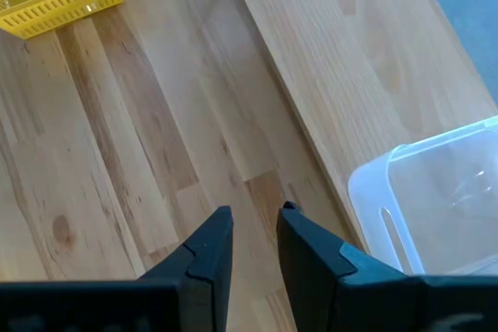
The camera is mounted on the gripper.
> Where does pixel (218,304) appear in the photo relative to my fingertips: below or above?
below
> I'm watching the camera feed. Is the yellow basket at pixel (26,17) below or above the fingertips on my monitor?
above
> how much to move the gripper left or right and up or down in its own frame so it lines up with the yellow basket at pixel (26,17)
left: 0.220 metres, then up: 0.092 metres
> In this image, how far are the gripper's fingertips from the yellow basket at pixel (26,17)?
0.343 metres
